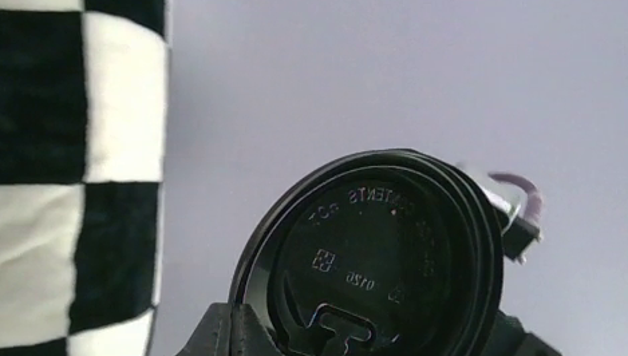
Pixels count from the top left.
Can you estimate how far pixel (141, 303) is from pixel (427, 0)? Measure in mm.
513 mm

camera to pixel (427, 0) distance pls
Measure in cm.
77.0 cm

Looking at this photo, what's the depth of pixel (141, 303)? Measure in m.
0.606 m

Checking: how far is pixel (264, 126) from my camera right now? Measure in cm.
79.6 cm

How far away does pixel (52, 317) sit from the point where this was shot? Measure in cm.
48.6 cm

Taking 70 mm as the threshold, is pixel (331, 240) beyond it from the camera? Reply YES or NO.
YES

